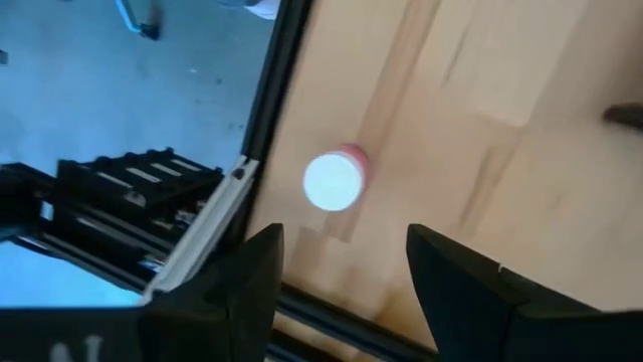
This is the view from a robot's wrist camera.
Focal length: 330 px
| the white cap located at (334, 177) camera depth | 214 mm |
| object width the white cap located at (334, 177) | 39 mm |
